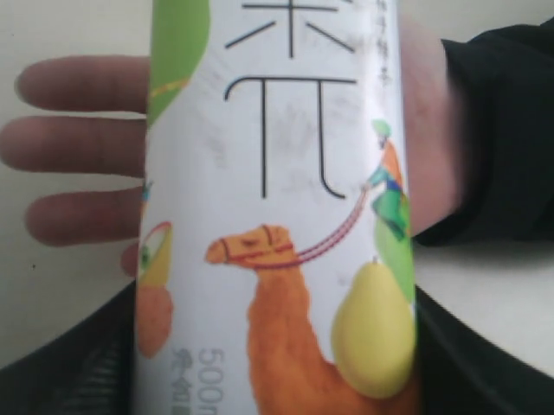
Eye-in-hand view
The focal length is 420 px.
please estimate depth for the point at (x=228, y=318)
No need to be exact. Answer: 76 mm
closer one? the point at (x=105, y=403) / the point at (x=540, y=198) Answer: The point at (x=105, y=403)
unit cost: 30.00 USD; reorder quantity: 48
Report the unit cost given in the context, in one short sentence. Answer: The unit cost is 30.00 USD.
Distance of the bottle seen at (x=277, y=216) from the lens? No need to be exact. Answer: 79 mm
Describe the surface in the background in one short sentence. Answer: The background is a plain, pale, off-white surface.
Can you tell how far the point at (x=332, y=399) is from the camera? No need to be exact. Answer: 75 mm
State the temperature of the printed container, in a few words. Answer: Can't tell from the photo.
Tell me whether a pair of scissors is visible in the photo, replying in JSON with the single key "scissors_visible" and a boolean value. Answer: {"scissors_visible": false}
